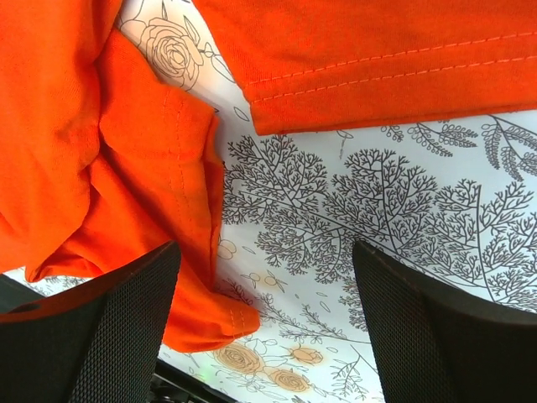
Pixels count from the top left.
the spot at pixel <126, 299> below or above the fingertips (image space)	below
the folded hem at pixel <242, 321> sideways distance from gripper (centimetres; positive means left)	1.3
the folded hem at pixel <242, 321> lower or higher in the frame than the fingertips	lower
